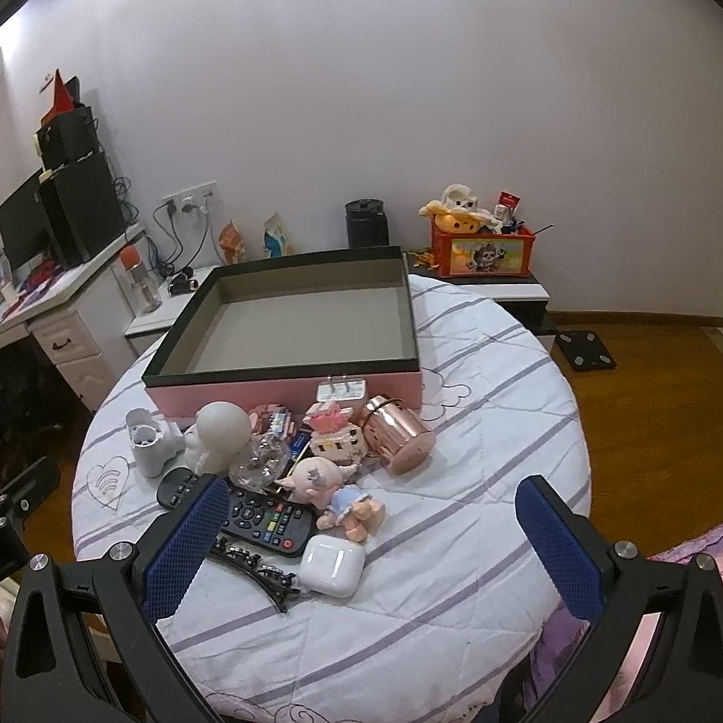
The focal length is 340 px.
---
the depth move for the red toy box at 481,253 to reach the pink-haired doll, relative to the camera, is closer
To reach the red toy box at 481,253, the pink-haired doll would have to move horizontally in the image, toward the right.
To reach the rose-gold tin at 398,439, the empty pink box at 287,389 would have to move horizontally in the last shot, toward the right.
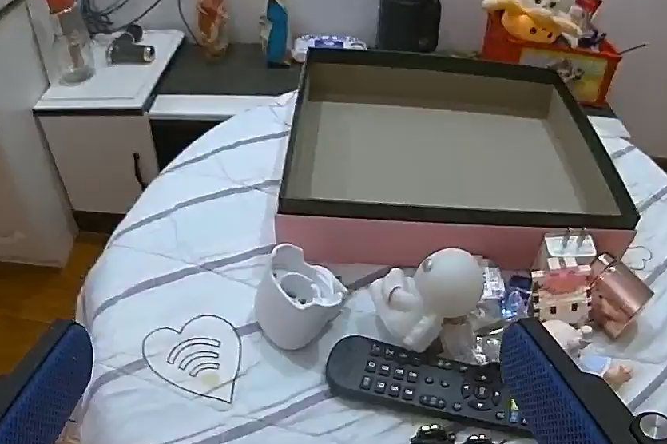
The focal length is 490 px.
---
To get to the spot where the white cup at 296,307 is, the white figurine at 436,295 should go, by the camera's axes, 8.3 centimeters left, 0.7 centimeters down and 0.5 centimeters forward.
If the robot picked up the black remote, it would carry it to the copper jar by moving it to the right in the frame.
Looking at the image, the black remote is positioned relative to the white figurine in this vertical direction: down.
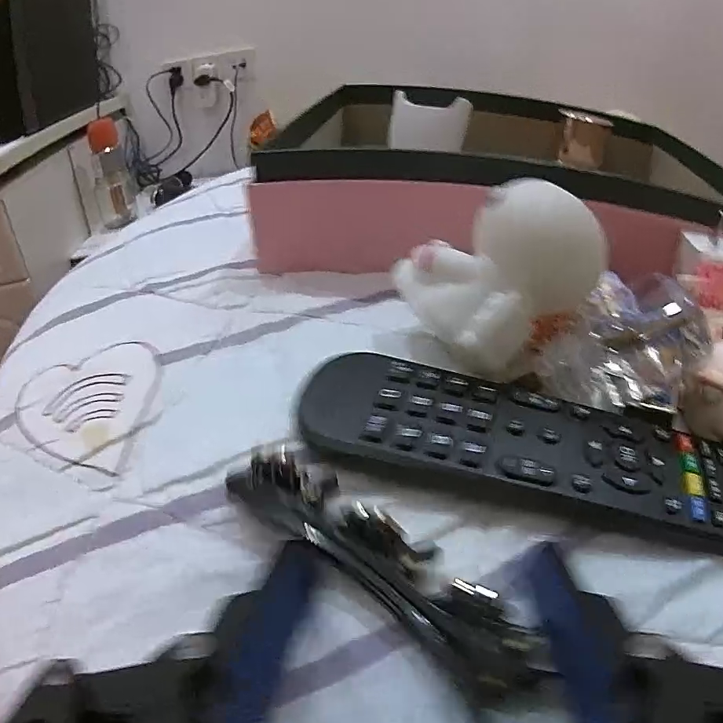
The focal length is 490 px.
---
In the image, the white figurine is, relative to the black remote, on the right.
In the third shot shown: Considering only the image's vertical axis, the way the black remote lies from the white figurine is down.
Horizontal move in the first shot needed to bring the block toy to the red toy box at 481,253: right.
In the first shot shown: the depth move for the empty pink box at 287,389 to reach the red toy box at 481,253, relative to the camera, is farther
